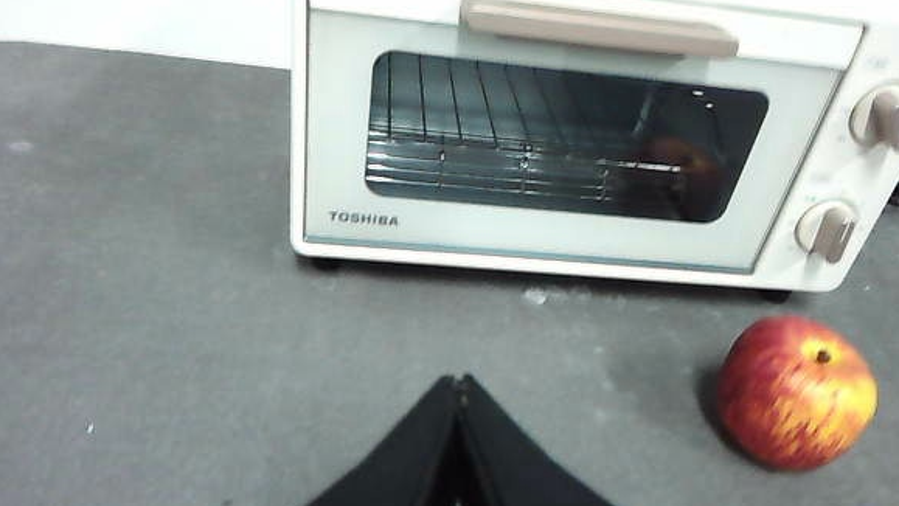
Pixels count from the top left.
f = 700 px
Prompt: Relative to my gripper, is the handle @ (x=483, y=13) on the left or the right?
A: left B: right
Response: B: right

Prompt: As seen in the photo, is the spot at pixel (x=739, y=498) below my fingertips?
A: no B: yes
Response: B: yes

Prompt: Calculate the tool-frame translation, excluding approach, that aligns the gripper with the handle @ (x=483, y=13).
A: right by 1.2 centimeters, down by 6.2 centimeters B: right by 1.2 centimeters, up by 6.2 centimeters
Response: B: right by 1.2 centimeters, up by 6.2 centimeters

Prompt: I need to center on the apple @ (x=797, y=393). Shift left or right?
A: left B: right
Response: B: right

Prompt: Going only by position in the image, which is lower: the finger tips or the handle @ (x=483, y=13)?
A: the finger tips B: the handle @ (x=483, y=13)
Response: A: the finger tips

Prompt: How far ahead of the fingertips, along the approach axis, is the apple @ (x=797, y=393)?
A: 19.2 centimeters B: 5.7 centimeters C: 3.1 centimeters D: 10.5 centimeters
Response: A: 19.2 centimeters

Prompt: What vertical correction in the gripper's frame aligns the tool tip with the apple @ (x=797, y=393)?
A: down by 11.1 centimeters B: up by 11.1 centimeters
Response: A: down by 11.1 centimeters

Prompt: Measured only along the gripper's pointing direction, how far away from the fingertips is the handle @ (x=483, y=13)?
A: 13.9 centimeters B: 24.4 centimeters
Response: B: 24.4 centimeters

